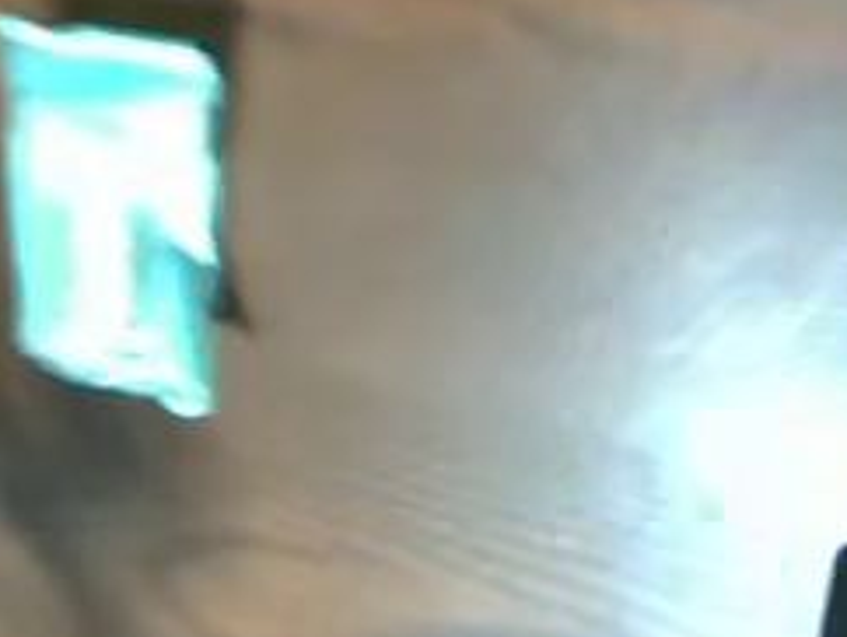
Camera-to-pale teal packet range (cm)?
Roughly 35.1 cm.
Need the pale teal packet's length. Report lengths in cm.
About 11.5 cm.
